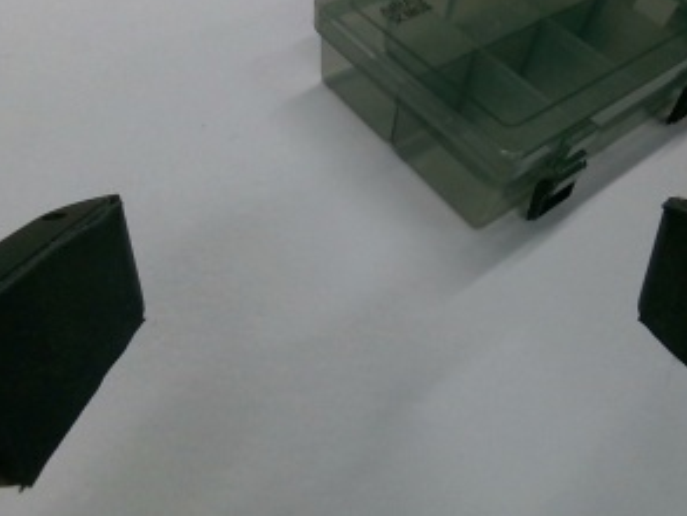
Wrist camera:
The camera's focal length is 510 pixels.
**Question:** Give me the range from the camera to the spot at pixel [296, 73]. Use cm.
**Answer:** 28.5

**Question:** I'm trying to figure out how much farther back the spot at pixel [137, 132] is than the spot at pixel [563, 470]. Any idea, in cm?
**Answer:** 7.7

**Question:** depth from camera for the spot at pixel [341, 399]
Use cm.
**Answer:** 18.7

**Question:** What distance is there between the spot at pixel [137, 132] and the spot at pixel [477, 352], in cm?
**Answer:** 19.2

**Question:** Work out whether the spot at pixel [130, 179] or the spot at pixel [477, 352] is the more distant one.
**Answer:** spot at pixel [130, 179]

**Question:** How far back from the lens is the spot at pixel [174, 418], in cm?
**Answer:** 18.0

